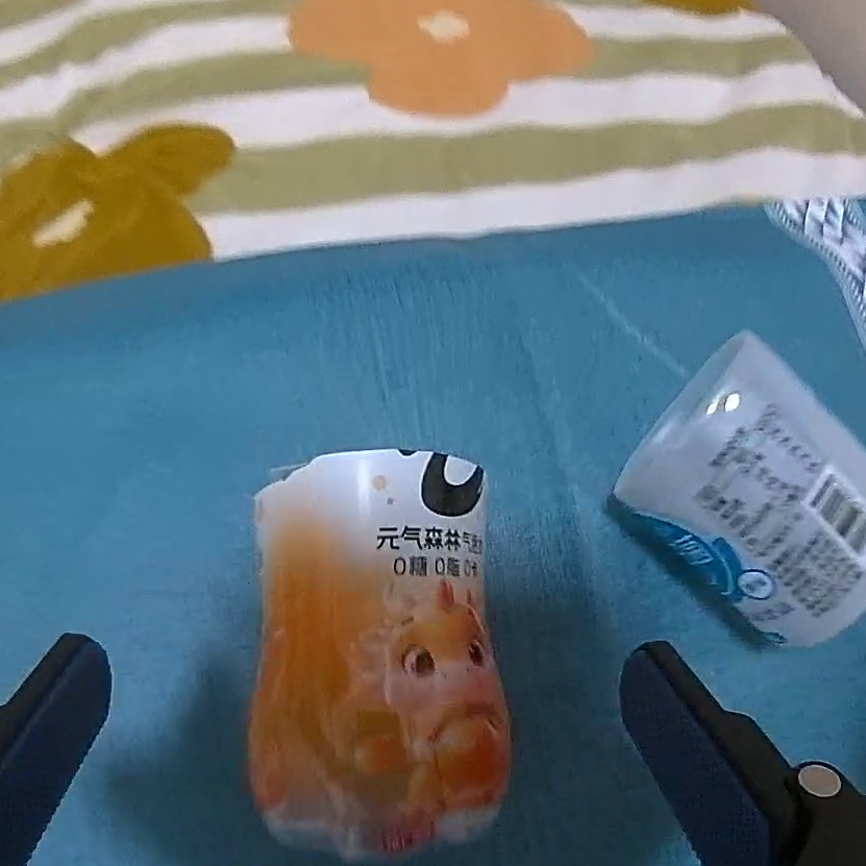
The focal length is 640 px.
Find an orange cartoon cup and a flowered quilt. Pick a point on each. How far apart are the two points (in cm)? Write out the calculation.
Orange cartoon cup: pixel (381, 730), depth: about 11.6 cm
Flowered quilt: pixel (404, 43), depth: about 51.4 cm
Difference in the image plane: about 45.5 cm
Depth difference = 51.4 - 11.6 = 39.8 cm
Straight-line distance = sqrt(difference in the image plane^2 + depth difference^2) = sqrt(45.5^2 + 39.8^2) = 60.5 cm
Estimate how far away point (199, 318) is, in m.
0.211
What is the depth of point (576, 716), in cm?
17.2
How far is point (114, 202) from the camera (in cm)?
45.1
